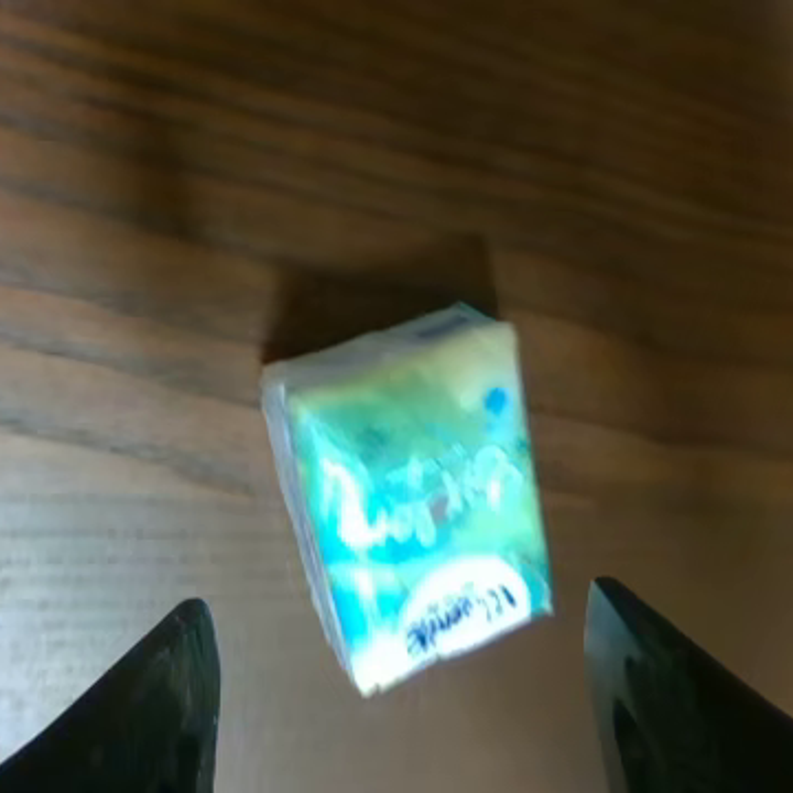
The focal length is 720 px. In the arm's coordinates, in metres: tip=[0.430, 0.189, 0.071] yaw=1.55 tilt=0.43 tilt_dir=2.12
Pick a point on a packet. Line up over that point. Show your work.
Packet: at (397, 408)
Where the gripper would land: (274, 493)
Error right in the image ≈ 0.022 m
Error up in the image ≈ 0.021 m
Image right, in the arm's axes = (cos(yaw), sin(yaw)) = (cos(1.55), sin(1.55)) = (0.021, 1.000)
Image up, in the arm's axes = (-sin(yaw), cos(yaw)) = (-1.000, 0.021)
Move = error right × image right + error up × image up = 0.022 × (0.021, 1.000) + 0.021 × (-1.000, 0.021) = (-0.021, 0.022) m
Target = tip + move = (0.430, 0.189) + (-0.021, 0.022) = (0.409, 0.211) m
Length of the move = √((-0.021)² + 0.022²) = 0.030 m
Lined up before moving (within 0.02 m)? 0.030 ≥ 0.02, so no
